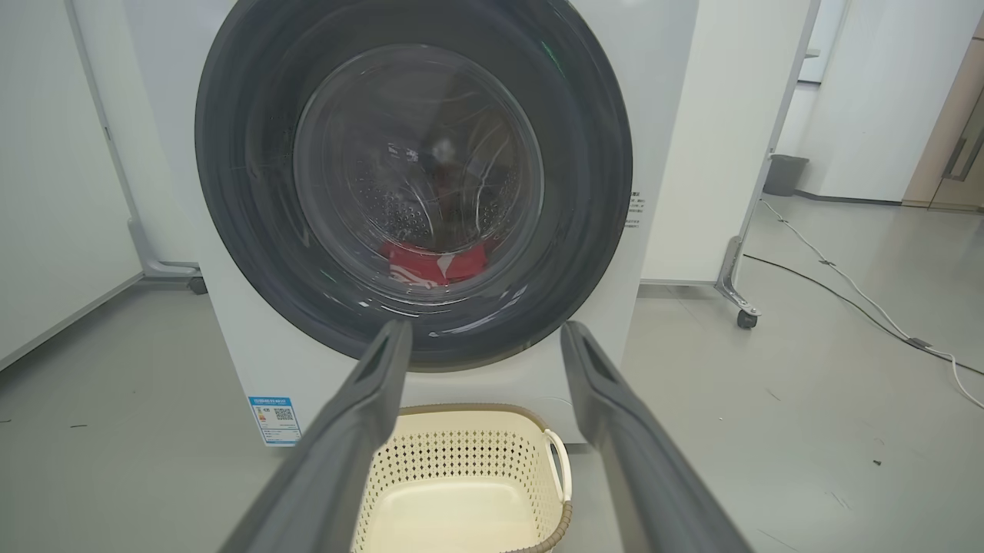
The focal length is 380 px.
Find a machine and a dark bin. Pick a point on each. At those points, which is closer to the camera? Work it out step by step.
Machine: at (415, 143), depth ≈ 45.3 cm
Dark bin: at (787, 166), depth ≈ 256.4 cm
Depths: 45.3 < 256.4
Closer to the camera: machine
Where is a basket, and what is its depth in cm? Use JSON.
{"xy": [466, 492], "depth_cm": 58.9}
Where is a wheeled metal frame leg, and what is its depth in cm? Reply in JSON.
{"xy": [749, 313], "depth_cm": 106.0}
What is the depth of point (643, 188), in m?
0.441
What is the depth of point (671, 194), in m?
1.040
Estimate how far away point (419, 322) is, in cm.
48.6
